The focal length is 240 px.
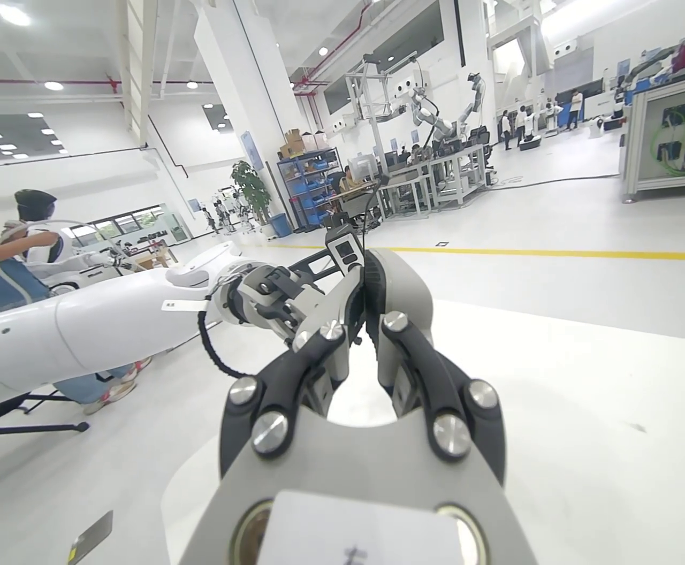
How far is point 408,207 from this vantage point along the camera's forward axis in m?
4.38

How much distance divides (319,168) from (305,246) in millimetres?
1765

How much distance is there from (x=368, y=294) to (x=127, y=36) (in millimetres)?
6929

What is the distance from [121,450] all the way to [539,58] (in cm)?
814.3

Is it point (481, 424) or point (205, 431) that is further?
point (205, 431)

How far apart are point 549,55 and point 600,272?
19.315ft

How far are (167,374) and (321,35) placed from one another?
7.15m

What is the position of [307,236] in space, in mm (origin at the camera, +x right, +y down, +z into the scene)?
(-1110, -567, 4810)

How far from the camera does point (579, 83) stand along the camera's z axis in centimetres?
484.0

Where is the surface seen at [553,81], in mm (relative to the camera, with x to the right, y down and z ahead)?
(4024, -3875, 5038)

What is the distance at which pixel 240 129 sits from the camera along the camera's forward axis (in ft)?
14.95

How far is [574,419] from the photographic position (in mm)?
302

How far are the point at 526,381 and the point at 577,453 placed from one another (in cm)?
10.1

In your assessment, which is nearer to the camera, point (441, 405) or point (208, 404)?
point (441, 405)

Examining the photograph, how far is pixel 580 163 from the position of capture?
3767mm

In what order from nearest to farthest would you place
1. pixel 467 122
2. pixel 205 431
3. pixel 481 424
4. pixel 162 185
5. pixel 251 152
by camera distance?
pixel 481 424 → pixel 205 431 → pixel 467 122 → pixel 251 152 → pixel 162 185

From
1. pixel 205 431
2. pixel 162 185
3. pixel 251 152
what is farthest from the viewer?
pixel 162 185

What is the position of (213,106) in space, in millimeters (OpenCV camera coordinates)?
(-3811, -4037, 6080)

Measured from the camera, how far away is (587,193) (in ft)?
9.14

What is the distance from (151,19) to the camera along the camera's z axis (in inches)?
144.32

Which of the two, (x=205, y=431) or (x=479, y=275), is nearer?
(x=205, y=431)

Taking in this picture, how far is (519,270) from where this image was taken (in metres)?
1.84

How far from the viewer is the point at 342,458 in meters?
0.06
